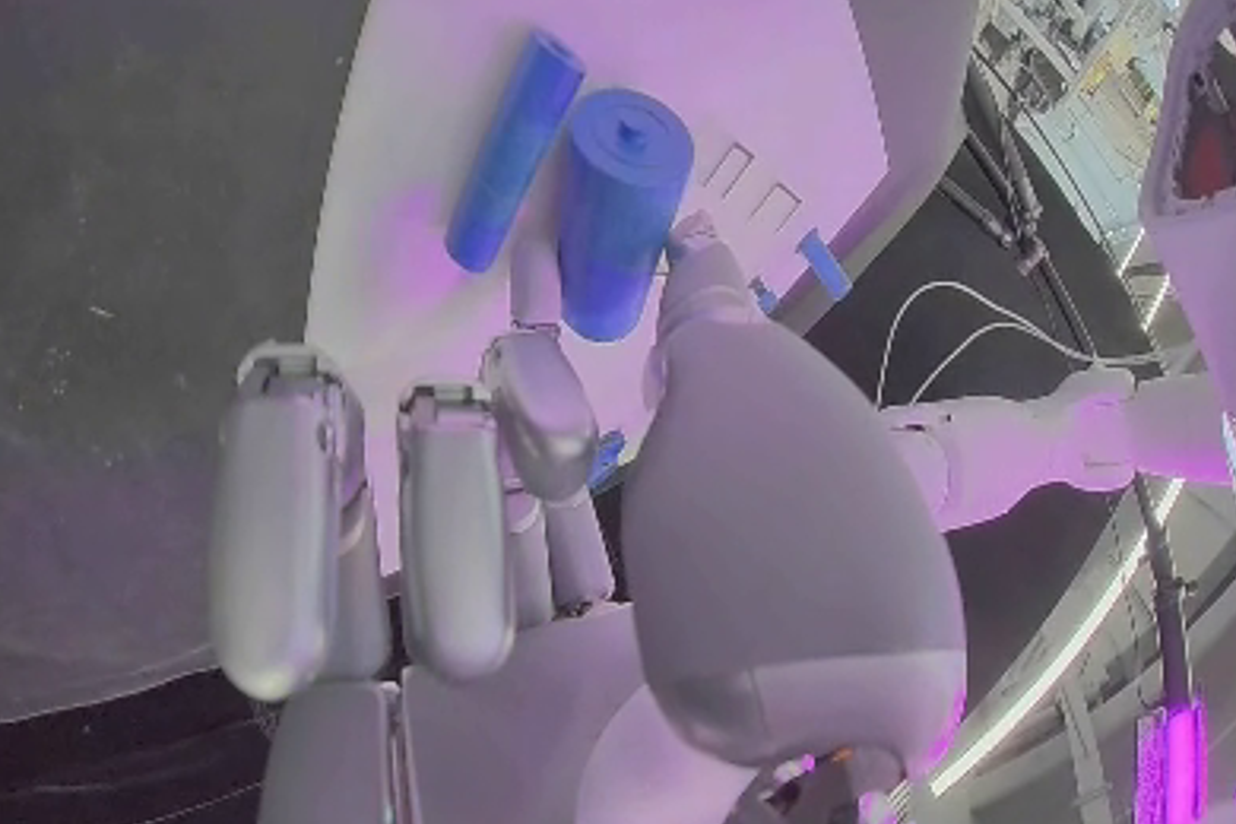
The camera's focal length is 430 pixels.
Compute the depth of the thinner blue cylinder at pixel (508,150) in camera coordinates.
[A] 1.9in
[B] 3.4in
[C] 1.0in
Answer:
B
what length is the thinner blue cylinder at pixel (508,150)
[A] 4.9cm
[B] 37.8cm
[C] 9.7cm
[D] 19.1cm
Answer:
A
